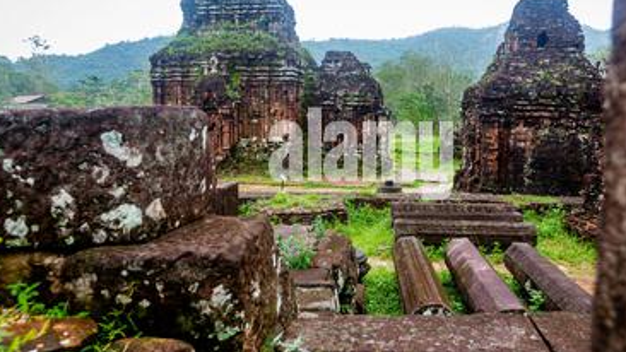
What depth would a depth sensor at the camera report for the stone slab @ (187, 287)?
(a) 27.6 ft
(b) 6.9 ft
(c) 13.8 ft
b

